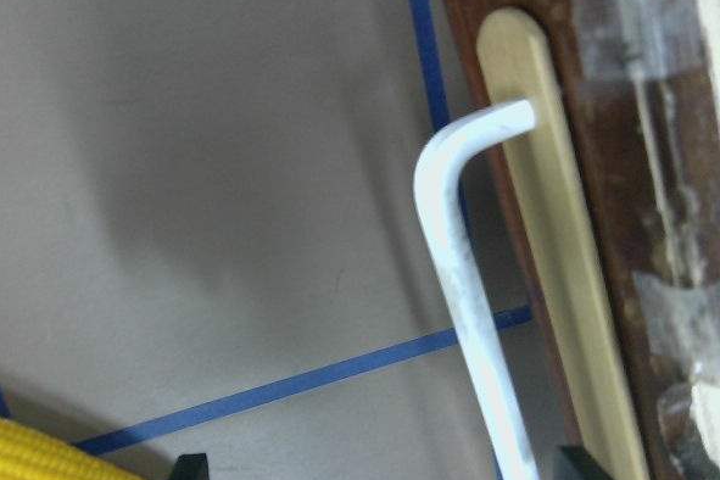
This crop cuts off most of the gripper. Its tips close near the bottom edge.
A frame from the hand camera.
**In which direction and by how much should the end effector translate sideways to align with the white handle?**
3.6 cm right.

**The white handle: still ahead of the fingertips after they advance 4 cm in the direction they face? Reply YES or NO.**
NO.

